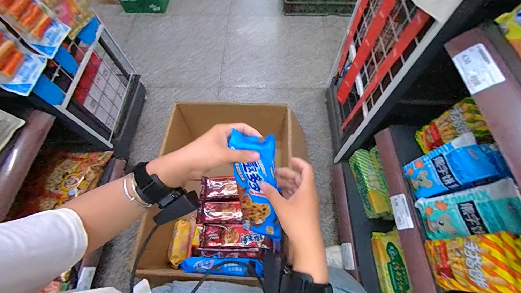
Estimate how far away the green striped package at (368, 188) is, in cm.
80.4
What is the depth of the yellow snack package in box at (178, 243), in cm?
79.0
